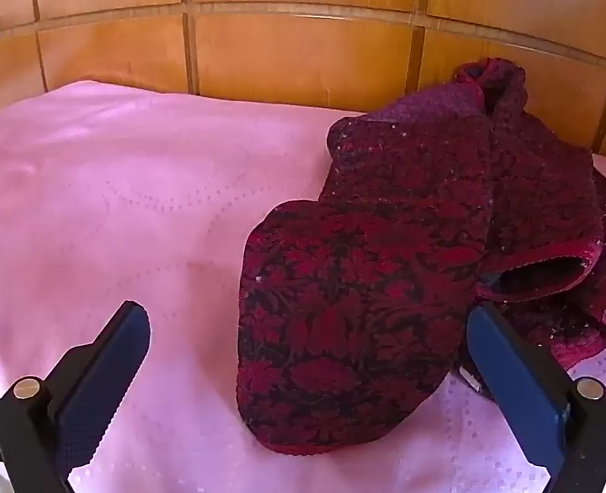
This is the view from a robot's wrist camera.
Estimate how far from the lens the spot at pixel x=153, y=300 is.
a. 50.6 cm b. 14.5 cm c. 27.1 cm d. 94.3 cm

c

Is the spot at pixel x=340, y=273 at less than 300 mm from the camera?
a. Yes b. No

a

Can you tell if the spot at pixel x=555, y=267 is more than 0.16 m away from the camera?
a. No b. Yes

b

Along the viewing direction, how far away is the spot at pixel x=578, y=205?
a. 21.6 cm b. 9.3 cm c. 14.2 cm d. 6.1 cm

a

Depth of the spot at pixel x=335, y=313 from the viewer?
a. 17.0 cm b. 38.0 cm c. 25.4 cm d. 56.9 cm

a

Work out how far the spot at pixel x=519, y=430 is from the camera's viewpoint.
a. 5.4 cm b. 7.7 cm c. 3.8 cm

b

